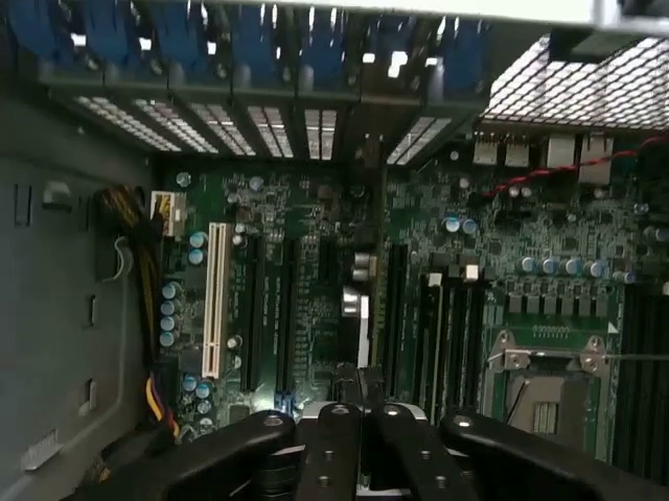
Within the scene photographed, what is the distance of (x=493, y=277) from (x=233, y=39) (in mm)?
173

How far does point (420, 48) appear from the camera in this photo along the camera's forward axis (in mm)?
119

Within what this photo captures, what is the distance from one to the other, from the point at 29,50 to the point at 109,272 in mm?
99

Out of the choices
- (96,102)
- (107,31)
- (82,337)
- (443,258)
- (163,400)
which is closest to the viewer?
(107,31)

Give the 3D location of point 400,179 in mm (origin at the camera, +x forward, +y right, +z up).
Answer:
(238, 39, 44)

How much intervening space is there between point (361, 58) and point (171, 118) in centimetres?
8.0

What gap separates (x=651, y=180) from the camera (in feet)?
0.796

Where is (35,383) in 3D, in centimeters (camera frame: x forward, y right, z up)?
(14.5, -10.7, -4.6)

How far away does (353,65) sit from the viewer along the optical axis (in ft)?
0.412

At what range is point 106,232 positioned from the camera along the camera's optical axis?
0.611ft

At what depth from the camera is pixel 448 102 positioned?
0.432 feet

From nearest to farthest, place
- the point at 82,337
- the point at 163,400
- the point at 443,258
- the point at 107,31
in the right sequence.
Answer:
the point at 107,31, the point at 82,337, the point at 163,400, the point at 443,258

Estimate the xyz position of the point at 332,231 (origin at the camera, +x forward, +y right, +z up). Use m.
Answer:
(0.238, 0.000, 0.014)

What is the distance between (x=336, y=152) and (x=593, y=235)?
6.36 inches

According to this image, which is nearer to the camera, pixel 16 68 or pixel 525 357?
pixel 16 68

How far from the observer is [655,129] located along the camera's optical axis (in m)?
0.205

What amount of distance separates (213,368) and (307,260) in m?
0.080

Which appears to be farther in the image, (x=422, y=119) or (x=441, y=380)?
(x=441, y=380)

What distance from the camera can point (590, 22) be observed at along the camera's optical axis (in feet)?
0.298

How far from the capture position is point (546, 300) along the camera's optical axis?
23.6cm

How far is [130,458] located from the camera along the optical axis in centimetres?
17.5

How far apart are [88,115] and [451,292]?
0.641ft

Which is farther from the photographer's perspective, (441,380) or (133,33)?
(441,380)
